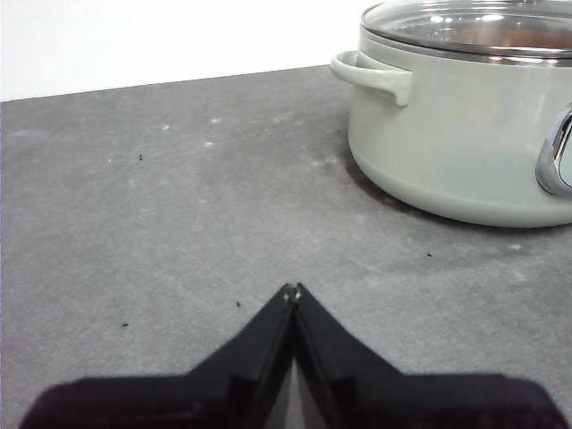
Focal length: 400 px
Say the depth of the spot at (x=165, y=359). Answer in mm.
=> 241 millimeters.
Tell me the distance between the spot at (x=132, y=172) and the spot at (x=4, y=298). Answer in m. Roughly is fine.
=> 0.18 meters.
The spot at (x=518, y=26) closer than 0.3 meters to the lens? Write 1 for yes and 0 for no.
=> 0
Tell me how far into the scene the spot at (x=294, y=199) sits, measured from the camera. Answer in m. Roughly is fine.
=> 0.38 meters.
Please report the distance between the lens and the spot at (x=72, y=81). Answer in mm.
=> 651 millimeters.
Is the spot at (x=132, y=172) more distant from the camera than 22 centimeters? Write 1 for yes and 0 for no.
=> 1
